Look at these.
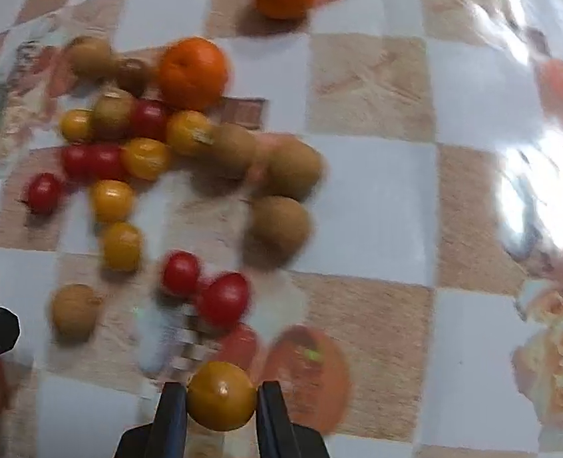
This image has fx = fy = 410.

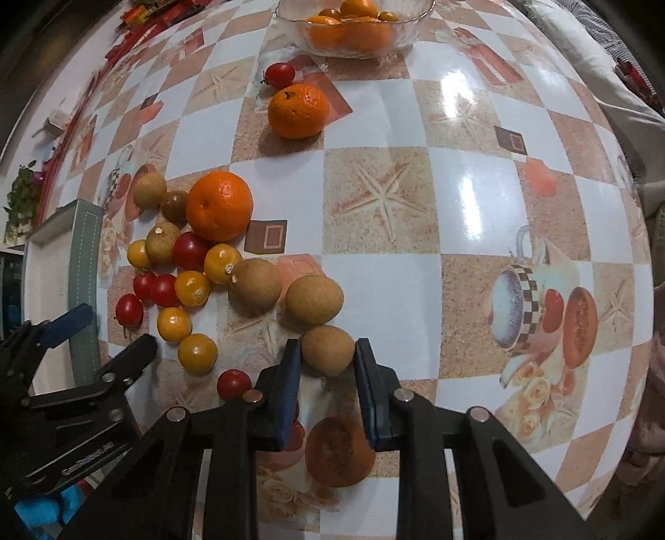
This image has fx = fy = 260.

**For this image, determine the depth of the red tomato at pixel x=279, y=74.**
~0.134 meters

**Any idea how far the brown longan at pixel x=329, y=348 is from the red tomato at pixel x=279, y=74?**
~0.182 meters

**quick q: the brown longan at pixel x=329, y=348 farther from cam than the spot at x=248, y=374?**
No

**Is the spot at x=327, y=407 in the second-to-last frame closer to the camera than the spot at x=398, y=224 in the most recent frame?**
No

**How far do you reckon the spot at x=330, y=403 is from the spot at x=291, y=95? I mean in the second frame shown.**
~0.172 meters

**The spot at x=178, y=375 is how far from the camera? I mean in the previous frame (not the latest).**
~0.172 meters

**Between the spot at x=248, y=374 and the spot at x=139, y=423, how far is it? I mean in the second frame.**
~0.132 meters

